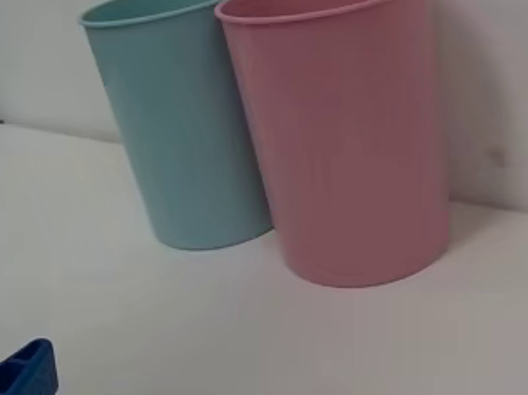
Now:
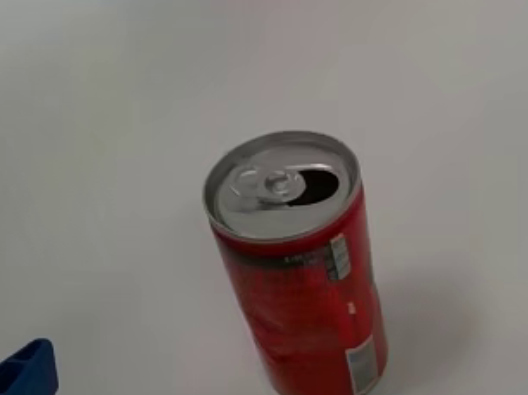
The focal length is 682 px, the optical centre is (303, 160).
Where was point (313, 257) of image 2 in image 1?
out of view
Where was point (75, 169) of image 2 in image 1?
out of view
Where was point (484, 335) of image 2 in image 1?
out of view
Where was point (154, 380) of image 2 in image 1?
out of view
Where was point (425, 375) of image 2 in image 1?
out of view
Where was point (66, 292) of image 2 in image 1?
out of view
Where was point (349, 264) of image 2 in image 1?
out of view
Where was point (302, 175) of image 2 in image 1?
out of view
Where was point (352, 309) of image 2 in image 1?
out of view
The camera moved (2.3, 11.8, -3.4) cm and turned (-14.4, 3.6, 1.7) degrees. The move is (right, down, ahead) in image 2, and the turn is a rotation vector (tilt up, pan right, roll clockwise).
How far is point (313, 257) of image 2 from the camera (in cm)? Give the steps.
Match in image 1: out of view, so can't triangulate
Depth by eye: about 21.3 cm
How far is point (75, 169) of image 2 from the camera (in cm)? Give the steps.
Match in image 1: out of view, so can't triangulate
Depth by eye: about 42.2 cm
